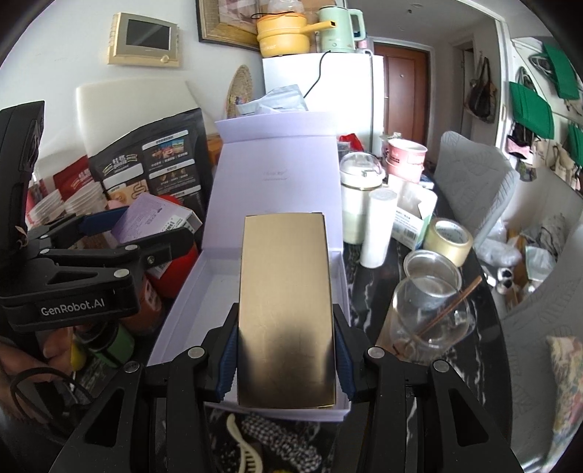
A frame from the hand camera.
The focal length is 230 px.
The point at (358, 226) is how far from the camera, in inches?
15.2
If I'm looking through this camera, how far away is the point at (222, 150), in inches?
16.3
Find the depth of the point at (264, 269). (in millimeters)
108
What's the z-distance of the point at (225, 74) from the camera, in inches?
26.4
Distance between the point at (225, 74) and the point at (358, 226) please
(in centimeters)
76.0
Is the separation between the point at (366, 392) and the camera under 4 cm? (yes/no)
no
